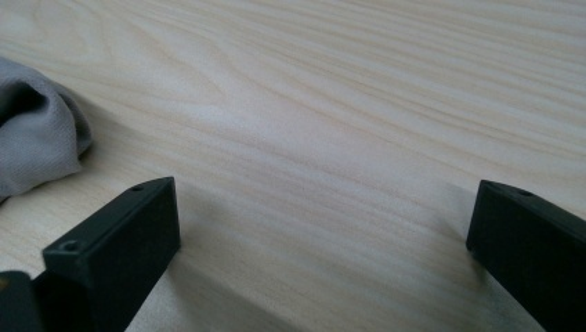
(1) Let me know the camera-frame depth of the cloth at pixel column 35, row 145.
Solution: 92 millimetres.
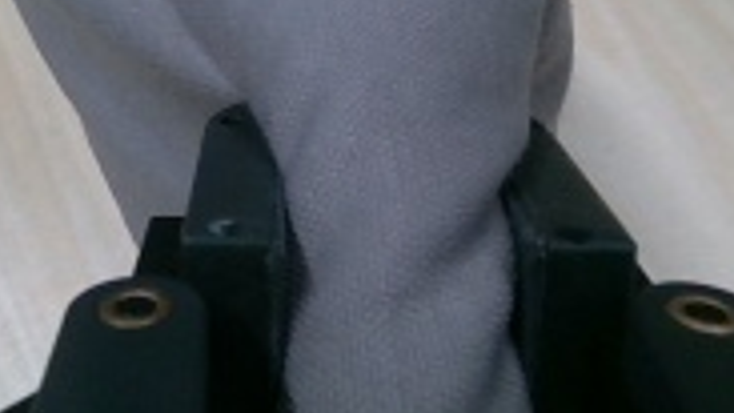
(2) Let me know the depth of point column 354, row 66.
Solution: 83 millimetres.
